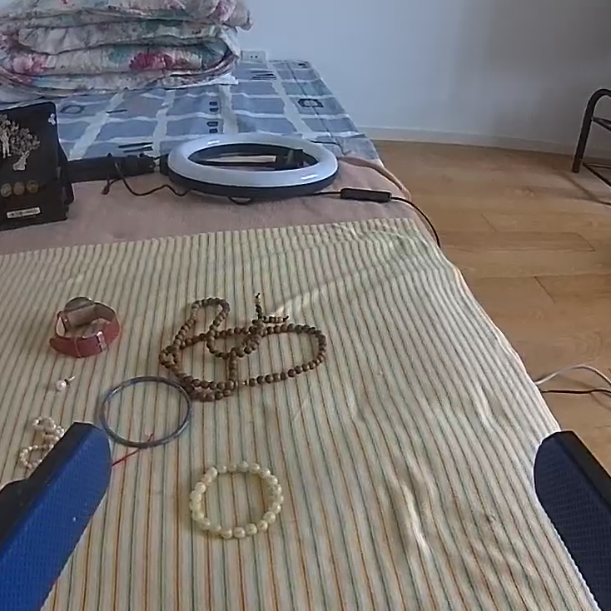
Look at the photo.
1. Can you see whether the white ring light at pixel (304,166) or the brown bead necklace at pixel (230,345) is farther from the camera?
white ring light
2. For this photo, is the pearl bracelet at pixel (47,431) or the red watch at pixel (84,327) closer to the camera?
pearl bracelet
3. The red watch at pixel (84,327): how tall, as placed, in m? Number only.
0.023
